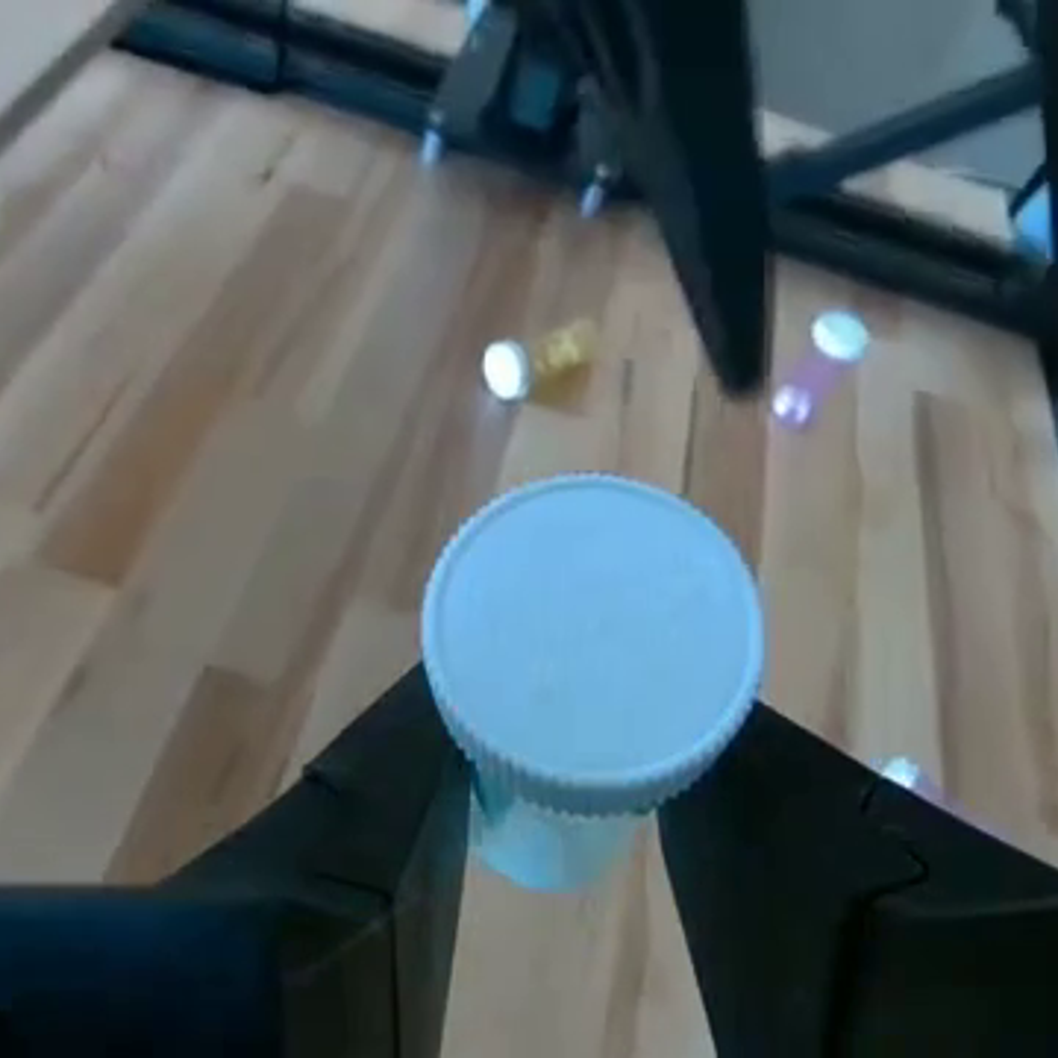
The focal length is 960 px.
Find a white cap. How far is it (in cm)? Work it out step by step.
Position in the image: (592, 677)
Edges: (424, 645), (762, 645)
Size in pixels = 762 - 424 = 338 px
Actual size ≈ 2.7 cm
Depth = focal length * actual size / size in pixels = 960 * 2.7 / 338 = 7.7 cm
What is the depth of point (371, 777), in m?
0.074
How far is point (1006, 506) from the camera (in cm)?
51.6
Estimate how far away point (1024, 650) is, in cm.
45.8
